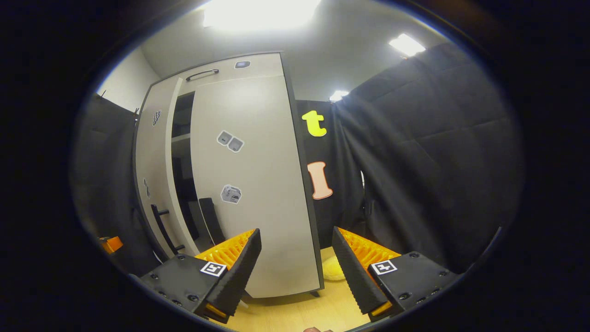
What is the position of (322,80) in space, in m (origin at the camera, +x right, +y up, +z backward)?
(0.291, 1.097, -1.319)

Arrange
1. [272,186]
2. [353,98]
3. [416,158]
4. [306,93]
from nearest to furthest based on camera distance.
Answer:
[272,186], [416,158], [353,98], [306,93]

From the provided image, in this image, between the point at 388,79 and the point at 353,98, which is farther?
the point at 353,98

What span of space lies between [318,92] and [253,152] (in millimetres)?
1347

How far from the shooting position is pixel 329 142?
1194 mm

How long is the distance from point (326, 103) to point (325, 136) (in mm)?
422

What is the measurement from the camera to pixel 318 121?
119.6 centimetres

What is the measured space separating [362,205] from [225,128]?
113.2 cm

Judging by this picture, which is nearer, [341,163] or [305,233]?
[305,233]

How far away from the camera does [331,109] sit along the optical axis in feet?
4.189

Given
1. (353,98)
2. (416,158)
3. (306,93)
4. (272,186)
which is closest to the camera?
(272,186)

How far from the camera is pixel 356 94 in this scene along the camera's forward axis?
0.996 meters

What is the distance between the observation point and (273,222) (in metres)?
0.289

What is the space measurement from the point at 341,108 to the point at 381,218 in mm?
1112

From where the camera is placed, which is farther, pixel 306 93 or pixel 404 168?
pixel 306 93

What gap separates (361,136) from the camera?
3.423ft

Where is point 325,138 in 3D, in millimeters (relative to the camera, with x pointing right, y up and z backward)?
(245, 292, -1184)

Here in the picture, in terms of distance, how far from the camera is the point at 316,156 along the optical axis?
3.660ft

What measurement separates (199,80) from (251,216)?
40.0 cm

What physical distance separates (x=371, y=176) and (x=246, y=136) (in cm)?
96.7

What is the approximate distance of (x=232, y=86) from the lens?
270 millimetres

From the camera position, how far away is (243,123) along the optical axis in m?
0.273

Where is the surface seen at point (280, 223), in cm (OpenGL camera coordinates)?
(-3.4, -13.1, -29.5)
